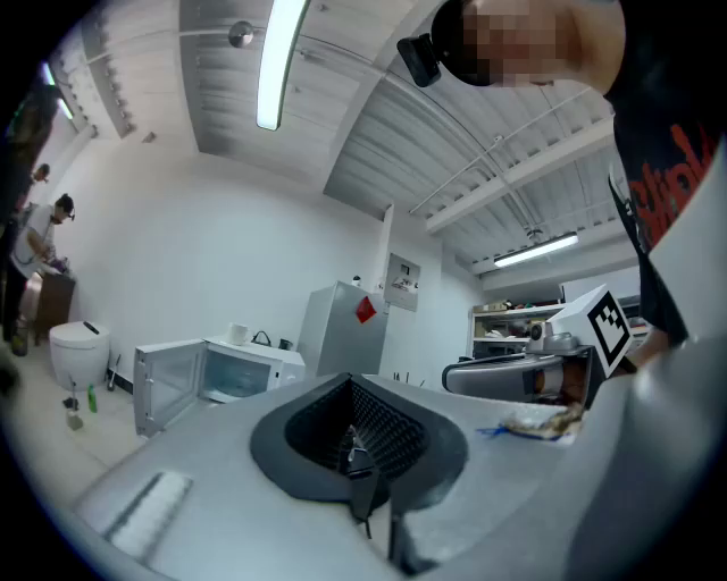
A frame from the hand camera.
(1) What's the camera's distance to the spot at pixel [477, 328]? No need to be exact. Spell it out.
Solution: Two hundred sixty-two centimetres.
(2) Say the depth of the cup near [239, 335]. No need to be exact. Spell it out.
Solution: Sixty-six centimetres.
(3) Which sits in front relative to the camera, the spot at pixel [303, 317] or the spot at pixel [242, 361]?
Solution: The spot at pixel [242, 361].
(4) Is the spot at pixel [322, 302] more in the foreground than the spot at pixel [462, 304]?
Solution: Yes.
